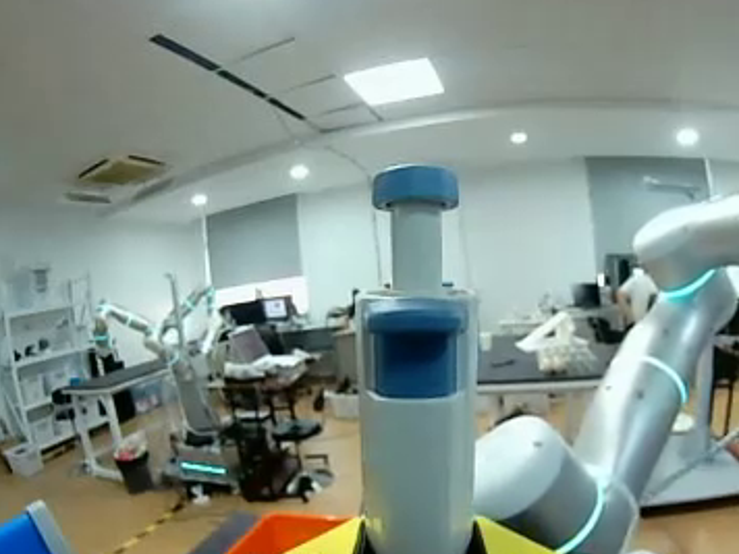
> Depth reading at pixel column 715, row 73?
2.29 m
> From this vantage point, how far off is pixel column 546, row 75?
2.88 m
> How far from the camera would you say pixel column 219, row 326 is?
3.24 m
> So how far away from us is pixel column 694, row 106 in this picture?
2.95 m
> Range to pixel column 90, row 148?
3.00 m
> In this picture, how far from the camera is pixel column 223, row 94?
2.79 m
